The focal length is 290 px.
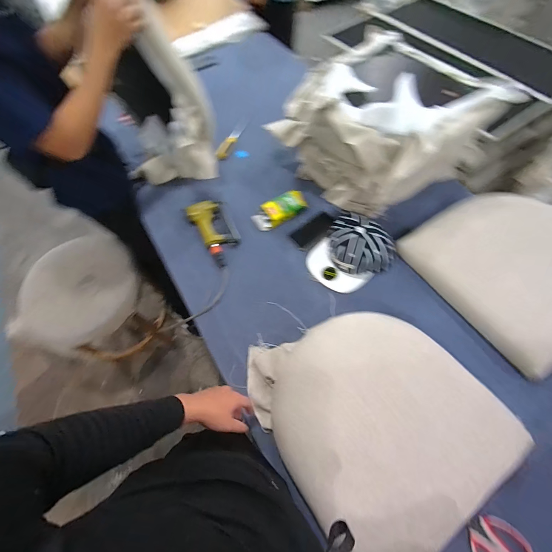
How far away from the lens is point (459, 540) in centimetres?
54.8

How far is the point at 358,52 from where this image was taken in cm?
96.5

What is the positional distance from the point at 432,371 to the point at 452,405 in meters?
0.076

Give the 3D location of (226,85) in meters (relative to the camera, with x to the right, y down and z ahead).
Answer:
(-0.239, -0.914, 1.387)

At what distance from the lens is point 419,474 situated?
564 mm

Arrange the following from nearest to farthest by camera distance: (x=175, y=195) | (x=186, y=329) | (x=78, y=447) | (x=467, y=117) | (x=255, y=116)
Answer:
1. (x=78, y=447)
2. (x=467, y=117)
3. (x=175, y=195)
4. (x=255, y=116)
5. (x=186, y=329)

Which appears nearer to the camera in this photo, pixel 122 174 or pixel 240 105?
pixel 122 174

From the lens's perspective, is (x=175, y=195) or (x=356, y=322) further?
(x=175, y=195)

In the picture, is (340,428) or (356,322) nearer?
(340,428)

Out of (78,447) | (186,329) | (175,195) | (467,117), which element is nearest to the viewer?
(78,447)

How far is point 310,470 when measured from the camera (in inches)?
22.59

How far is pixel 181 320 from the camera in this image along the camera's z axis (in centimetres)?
159.5

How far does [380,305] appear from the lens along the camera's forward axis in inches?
31.96

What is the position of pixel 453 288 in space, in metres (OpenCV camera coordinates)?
(0.509, 0.037, 0.829)

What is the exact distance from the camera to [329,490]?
1.828 ft

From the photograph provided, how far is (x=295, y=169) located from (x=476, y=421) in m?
0.879

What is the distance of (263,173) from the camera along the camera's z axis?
1.050 meters

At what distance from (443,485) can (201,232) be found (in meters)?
0.871

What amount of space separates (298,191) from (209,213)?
31.6 centimetres

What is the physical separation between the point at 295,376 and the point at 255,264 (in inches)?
14.40

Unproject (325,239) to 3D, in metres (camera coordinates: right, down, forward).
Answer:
(0.155, -0.116, 0.914)

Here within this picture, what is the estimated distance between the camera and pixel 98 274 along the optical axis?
3.793 feet

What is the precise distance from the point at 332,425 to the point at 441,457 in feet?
0.726
